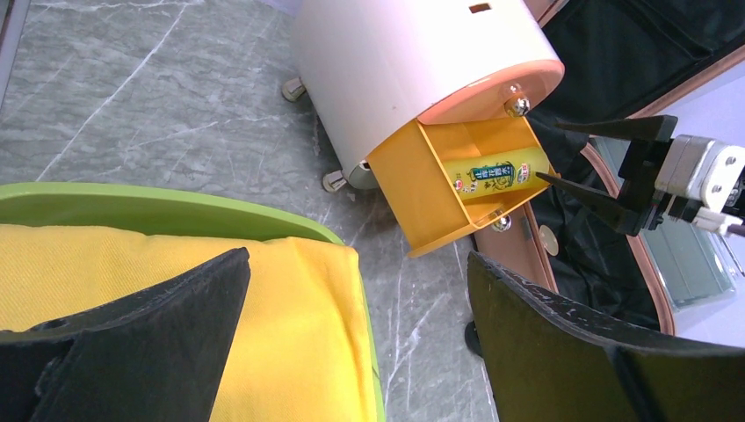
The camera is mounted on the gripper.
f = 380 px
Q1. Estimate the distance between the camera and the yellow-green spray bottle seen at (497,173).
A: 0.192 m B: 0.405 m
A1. B

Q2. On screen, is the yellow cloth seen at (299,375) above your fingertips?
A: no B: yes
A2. A

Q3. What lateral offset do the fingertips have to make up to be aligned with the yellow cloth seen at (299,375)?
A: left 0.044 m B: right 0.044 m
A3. A

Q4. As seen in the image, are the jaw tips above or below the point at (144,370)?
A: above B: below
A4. A

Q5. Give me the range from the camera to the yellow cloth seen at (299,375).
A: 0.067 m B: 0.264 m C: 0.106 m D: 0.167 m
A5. B

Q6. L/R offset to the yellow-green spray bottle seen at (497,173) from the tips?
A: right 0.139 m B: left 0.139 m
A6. A

